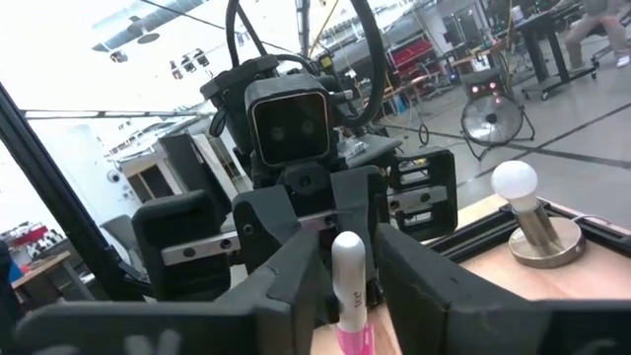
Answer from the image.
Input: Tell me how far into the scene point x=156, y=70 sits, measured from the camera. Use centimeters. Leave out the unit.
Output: 402
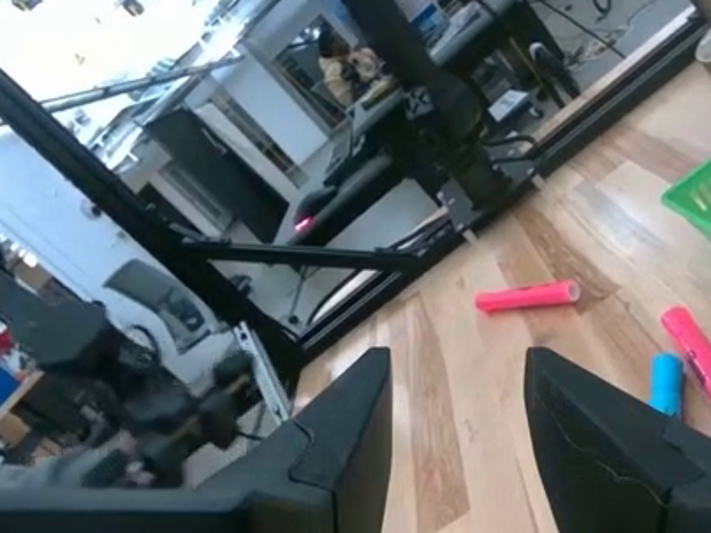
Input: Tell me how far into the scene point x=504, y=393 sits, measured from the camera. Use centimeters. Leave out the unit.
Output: 45
